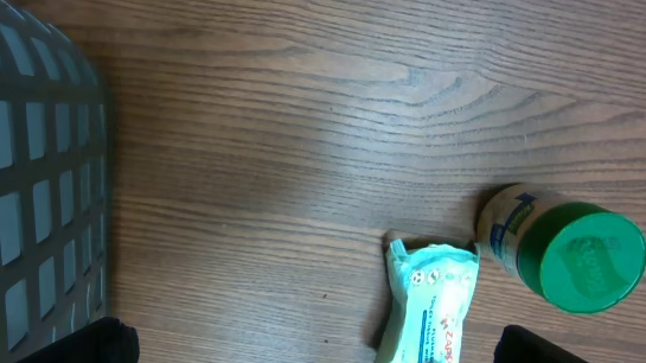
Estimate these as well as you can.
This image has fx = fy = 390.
Should the gripper go up or down in the onboard camera view so it's aimed squarely at the grey basket seen at (2,179)?
up
How far in front of the end effector tip, along its axis, is the grey basket seen at (2,179)? Measure in centimetres. Digits only.
5
How far do the fingertips need to slide left or right to match up with the grey basket seen at (2,179)? Measure in centimetres. Digits only. Use signs: + is left.
+11
